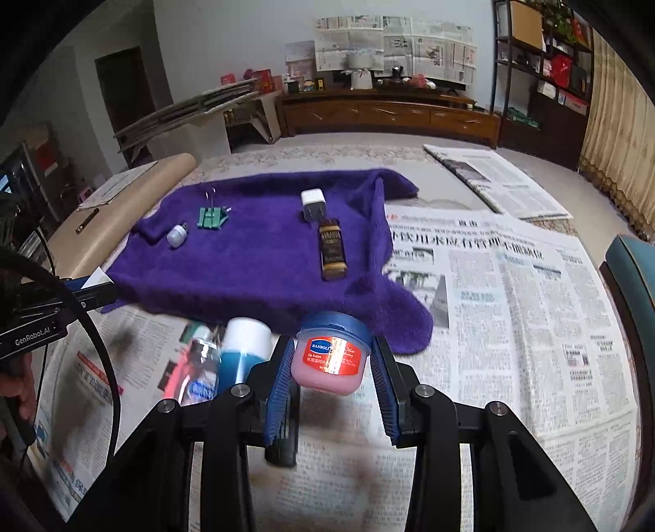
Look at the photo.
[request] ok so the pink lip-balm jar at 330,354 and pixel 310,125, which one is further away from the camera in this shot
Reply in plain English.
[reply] Looking at the pink lip-balm jar at 330,354 and pixel 310,125, the one further back is pixel 310,125.
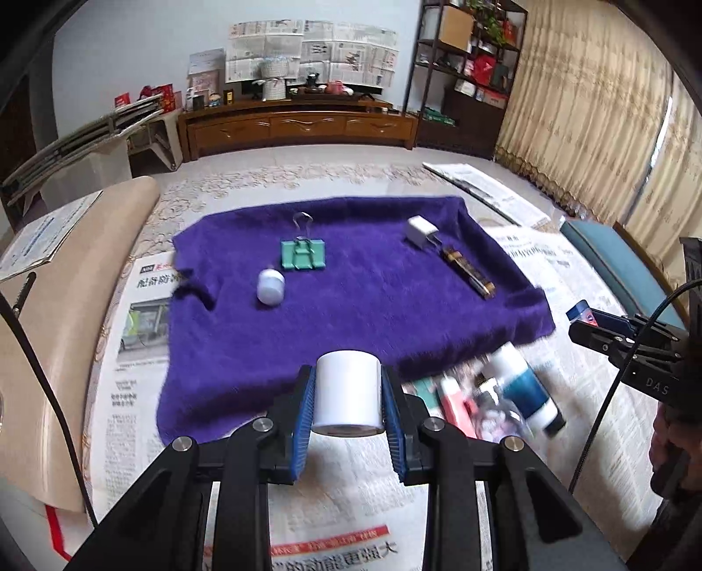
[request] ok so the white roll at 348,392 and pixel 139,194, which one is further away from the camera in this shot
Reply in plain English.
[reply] Looking at the white roll at 348,392 and pixel 139,194, the one further back is pixel 139,194.
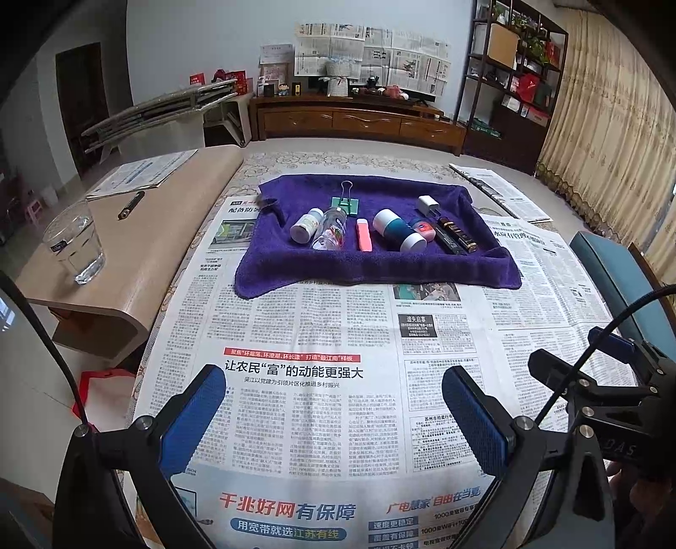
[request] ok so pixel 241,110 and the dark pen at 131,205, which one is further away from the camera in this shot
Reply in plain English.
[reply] Looking at pixel 241,110 and the dark pen at 131,205, the one further back is pixel 241,110.
